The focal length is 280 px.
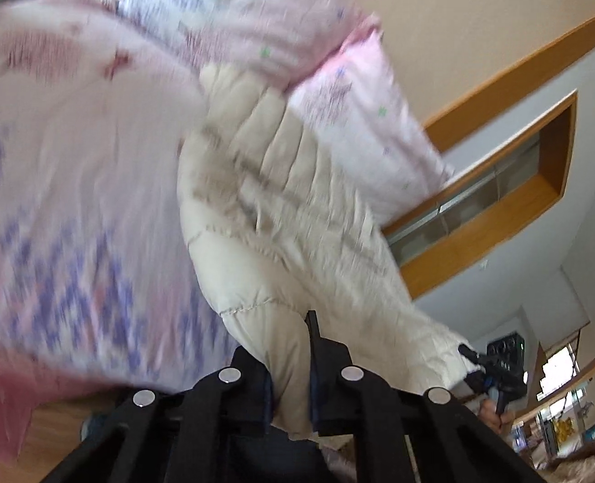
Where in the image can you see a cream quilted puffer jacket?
[294, 227]

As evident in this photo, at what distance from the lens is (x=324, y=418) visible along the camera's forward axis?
65 mm

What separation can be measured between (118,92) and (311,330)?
10.93 inches

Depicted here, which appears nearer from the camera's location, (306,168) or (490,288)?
(306,168)

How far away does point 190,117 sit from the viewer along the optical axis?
305 mm

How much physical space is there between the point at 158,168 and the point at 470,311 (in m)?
3.169

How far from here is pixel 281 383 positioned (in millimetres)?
84

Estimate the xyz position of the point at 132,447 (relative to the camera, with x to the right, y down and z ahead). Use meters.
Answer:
(-0.039, 0.048, 0.044)

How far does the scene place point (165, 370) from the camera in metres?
0.117

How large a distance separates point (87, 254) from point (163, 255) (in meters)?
0.053

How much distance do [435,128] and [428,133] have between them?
1.28 inches

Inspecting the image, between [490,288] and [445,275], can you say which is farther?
[490,288]

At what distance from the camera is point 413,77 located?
65.2cm

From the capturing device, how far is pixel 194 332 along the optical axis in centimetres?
14.6

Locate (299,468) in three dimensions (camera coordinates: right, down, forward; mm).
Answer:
(5, 339, 317)

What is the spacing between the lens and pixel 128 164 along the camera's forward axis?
0.178 meters

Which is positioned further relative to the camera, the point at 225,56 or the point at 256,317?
the point at 225,56

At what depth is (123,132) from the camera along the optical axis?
0.188 meters
